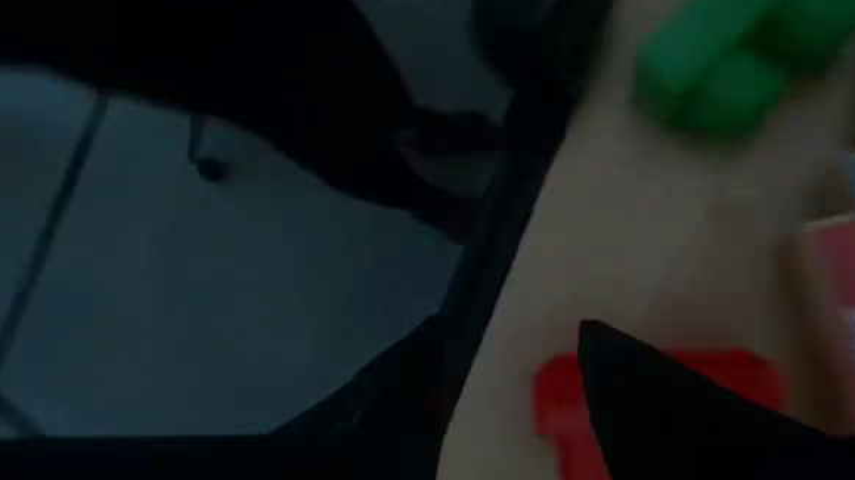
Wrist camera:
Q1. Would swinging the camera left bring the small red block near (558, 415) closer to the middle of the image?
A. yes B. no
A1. B.

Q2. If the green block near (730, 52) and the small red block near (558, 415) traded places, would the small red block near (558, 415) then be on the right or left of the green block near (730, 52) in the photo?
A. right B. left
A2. A.

